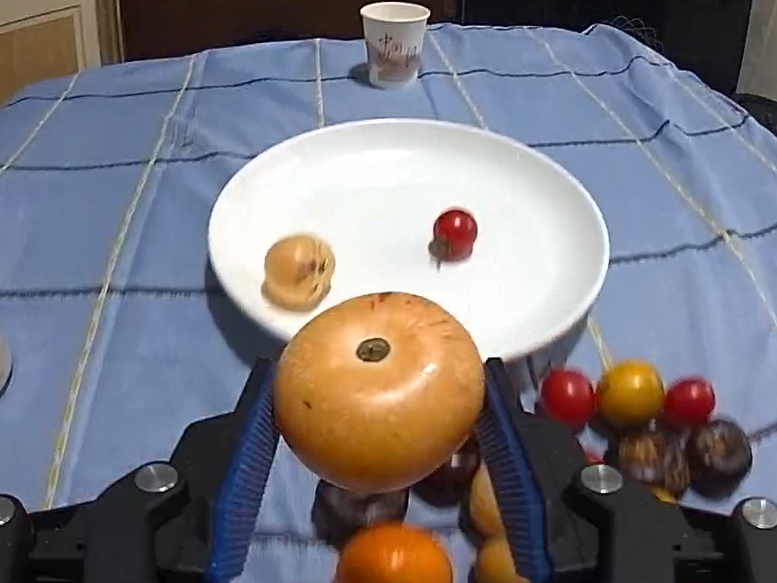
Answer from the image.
**In 'the large pale orange fruit at (379, 390) is ___ the camera than the small red tomato at (455, 232)', which phrase, closer to or farther from, would make the sentence wrong?**
Farther from.

**If depth is the z coordinate along the optical axis, pointing away from the lens, is the depth of the tan spotted fruit at (298, 268) lower than that of the paper cup?**
Yes.

**If the two objects were slid sideways until they lined up along the camera's line of sight, which would be blocked from view, the tan spotted fruit at (298, 268) or the paper cup?**
The paper cup.

**From the camera's view, which side of the tan spotted fruit at (298, 268) should you push, left or right, to slide it toward the small red tomato at (455, 232)?**
Left.

**If the photo were a map with north at the top, would the small red tomato at (455, 232) be south of the paper cup?**
Yes.

